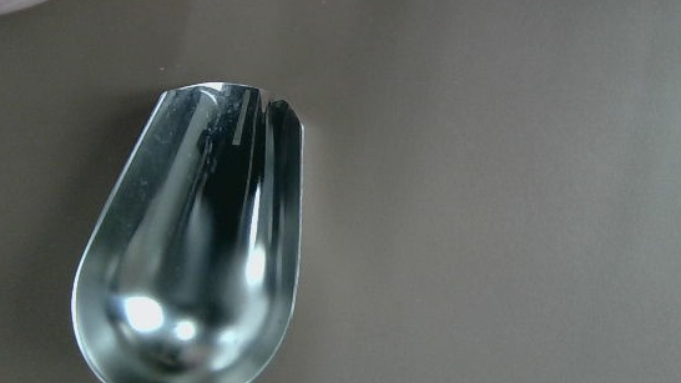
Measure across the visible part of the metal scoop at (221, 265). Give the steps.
Actual size ≈ 9.5 cm
Edge pixels: (101, 213), (295, 298)
Size in pixels = sqrt((295 - 101)^2 + (298 - 213)^2) = 212 px
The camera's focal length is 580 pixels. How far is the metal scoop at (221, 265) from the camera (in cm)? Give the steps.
Depth = focal length * actual size / size in pixels = 580 * 9.5 / 212 = 26.0 cm
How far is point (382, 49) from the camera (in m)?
0.297
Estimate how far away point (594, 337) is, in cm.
29.8
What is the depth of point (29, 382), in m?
0.295
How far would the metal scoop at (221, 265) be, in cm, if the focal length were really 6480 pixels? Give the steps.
Depth = focal length * actual size / size in pixels = 6480 * 9.5 / 212 = 290.4 cm
